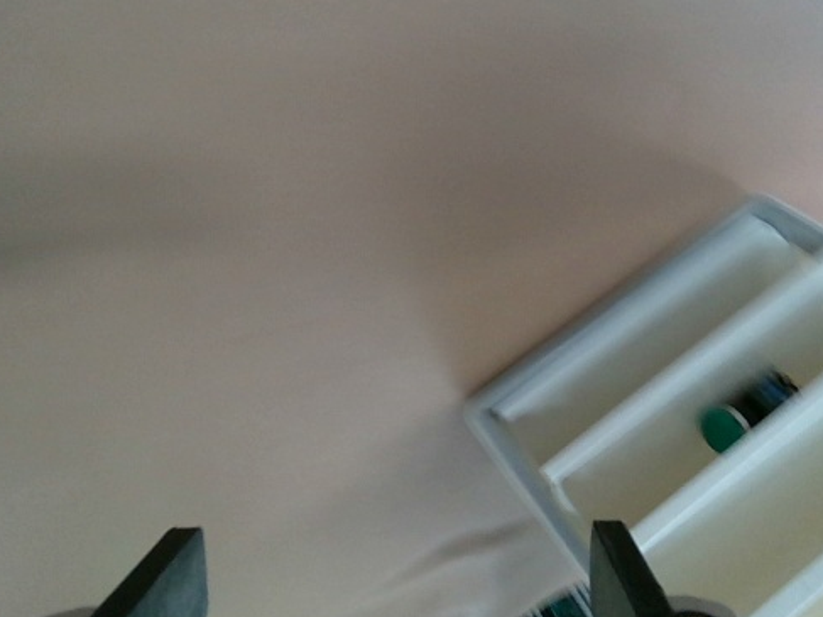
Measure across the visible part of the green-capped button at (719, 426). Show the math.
Physical size: about 3.0 cm
Edge pixels: (705, 438), (737, 414)
Size in pixels = sqrt((737 - 705)^2 + (438 - 414)^2) = 40 px
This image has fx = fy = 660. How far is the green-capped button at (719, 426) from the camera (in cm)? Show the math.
Distance from the camera = focal length * physical size / size in pixels = 660 * 3.0 / 40 = 49.5 cm
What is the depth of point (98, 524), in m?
0.383
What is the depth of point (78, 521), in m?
0.374
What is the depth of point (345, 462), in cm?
46.5
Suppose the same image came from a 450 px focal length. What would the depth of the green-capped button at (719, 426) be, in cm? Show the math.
Distance from the camera = focal length * physical size / size in pixels = 450 * 3.0 / 40 = 33.8 cm
